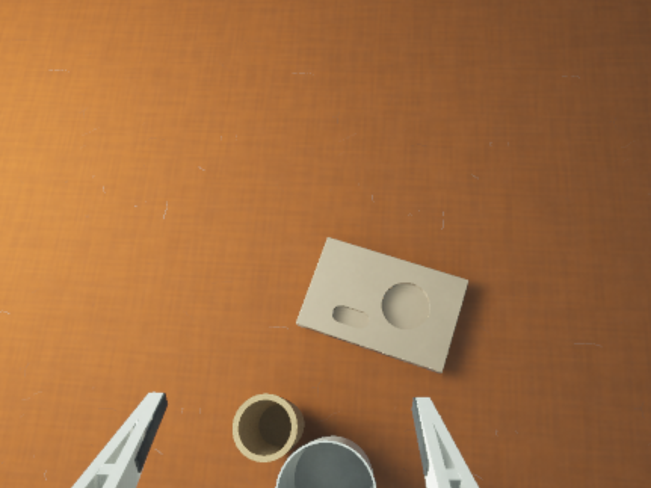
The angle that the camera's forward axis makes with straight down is 20°.
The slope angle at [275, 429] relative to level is 0°.
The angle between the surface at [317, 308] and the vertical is 90°.
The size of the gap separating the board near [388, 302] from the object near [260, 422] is 60 mm.
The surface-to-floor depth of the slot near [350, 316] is 6 mm.
